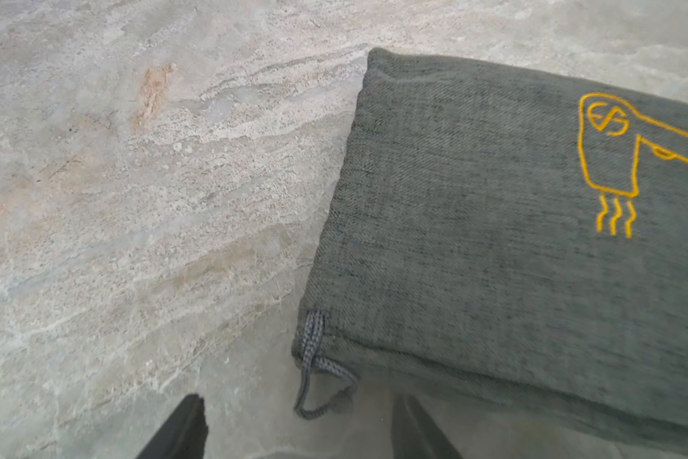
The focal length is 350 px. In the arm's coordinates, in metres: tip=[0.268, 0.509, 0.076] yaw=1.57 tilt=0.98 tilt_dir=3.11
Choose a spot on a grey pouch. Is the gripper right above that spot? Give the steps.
Grey pouch: at (570, 258)
Going straight down, the gripper lands at: (298, 419)
Offset right in the picture ≈ 0.103 m
Offset up in the picture ≈ 0.051 m
Picture right, in the arm's axes = (cos(yaw), sin(yaw)) = (cos(1.57), sin(1.57)) = (0.001, 1.000)
Picture up, in the arm's axes = (-sin(yaw), cos(yaw)) = (-1.000, 0.001)
Move = offset right × picture right + offset up × picture up = 0.103 × (0.001, 1.000) + 0.051 × (-1.000, 0.001) = (-0.051, 0.103) m
New position = tip + move = (0.268, 0.509) + (-0.051, 0.103) = (0.217, 0.612) m
Length of the move = √((-0.051)² + 0.103²) = 0.115 m
Lined up (within 0.02 m)? 0.115 ≥ 0.02, so no
